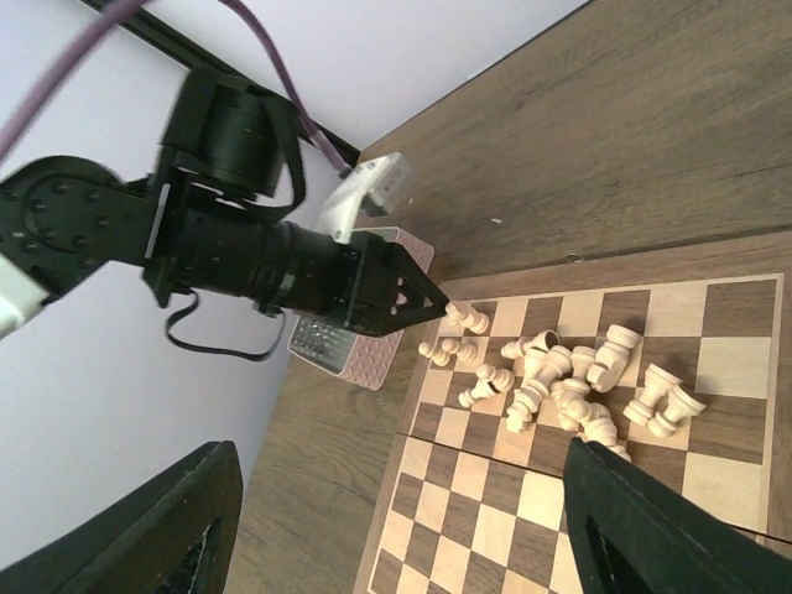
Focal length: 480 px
Question: With 10 centimeters more along my pointing direction, would I still be short of the board at pixel (708, 306)?
Answer: yes

Question: How far apart sideways are the gripper tips and the board at pixel (708, 306), and in what direction (cm)? Round it.
Answer: right 16 centimeters

